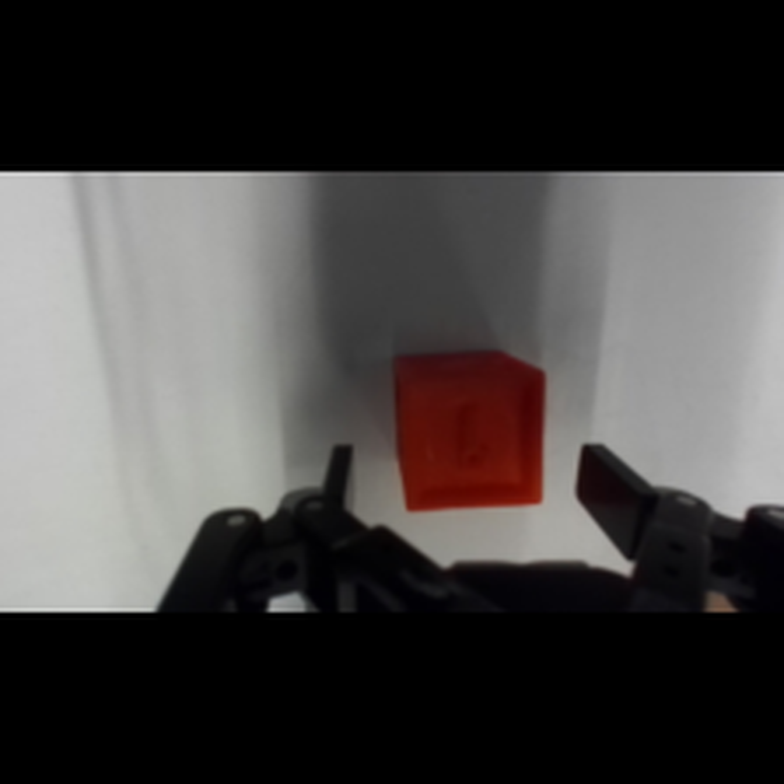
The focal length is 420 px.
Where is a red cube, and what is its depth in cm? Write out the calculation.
Location: (470, 425)
Opposite edges: (400, 432), (540, 432)
Apparent size = 540 - 400 = 140 px
Physical size ≈ 5.6 cm
Depth = focal length * physical size / apparent size = 420 * 5.6 / 140 = 16.8 cm
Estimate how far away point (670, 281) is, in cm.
20.5
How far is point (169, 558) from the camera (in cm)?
22.4
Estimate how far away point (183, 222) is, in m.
0.188
